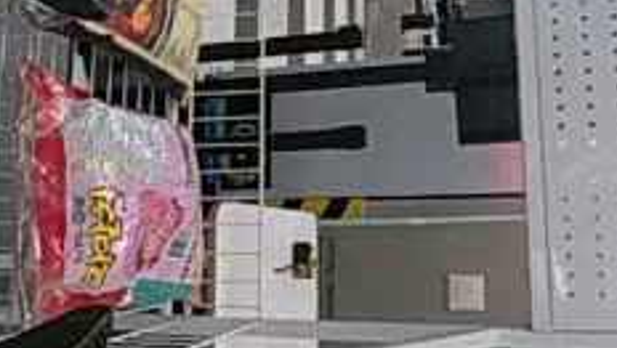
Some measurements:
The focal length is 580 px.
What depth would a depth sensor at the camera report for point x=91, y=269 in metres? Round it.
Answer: 0.4
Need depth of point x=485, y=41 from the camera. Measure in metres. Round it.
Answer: 1.4
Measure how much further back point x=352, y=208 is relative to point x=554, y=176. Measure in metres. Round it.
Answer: 1.7
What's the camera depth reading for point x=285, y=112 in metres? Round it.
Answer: 2.2
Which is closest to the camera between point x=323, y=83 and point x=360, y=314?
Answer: point x=323, y=83
